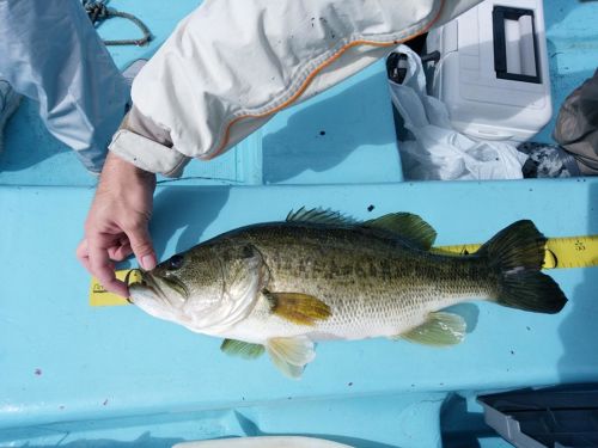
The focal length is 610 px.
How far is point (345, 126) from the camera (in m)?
0.976
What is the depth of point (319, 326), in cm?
79.1
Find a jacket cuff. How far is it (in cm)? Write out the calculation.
Location: (147, 153)
Edge pixels: (113, 140), (182, 167)
Size in the image = √((182 - 113)² + (167 - 140)²) = 74 px
Actual size ≈ 8.5 cm
Depth = focal length × actual size / size in the image = 610 × 8.5 / 74 = 70.1 cm
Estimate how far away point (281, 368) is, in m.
0.802
